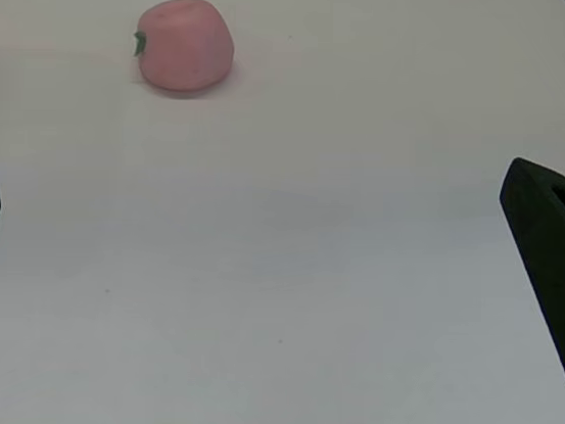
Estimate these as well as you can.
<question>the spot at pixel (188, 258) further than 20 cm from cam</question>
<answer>Yes</answer>
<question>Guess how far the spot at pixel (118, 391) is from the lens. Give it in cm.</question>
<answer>26.3 cm</answer>
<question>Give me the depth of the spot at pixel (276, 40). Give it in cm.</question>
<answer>46.7 cm</answer>
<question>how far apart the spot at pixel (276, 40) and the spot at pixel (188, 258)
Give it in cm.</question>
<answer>21.1 cm</answer>
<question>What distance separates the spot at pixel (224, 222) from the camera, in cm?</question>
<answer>33.7 cm</answer>
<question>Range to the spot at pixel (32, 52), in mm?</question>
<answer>427 mm</answer>
